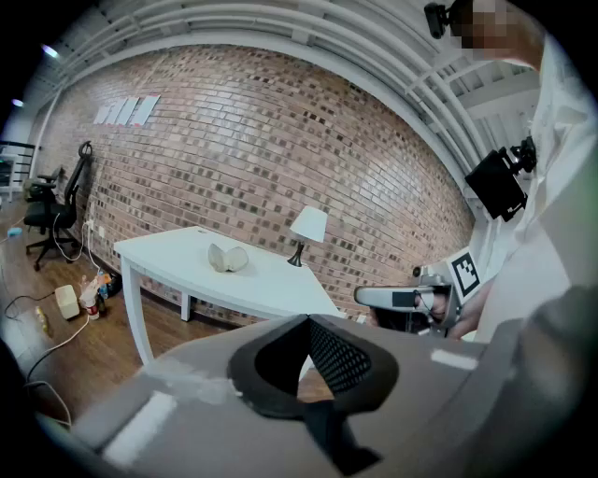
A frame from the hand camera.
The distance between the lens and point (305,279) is 68.2 centimetres.
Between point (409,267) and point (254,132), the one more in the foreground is point (254,132).
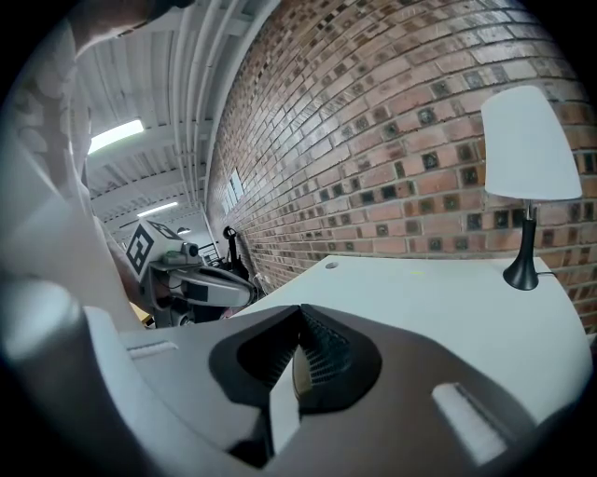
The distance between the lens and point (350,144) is 42.6 centimetres.
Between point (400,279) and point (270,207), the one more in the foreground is point (400,279).
